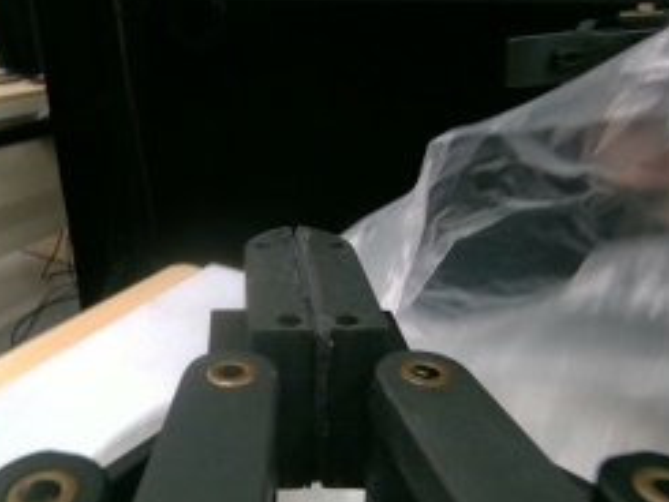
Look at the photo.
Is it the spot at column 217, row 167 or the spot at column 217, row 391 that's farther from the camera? The spot at column 217, row 167
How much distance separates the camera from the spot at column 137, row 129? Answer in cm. 148 cm
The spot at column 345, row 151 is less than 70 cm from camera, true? No
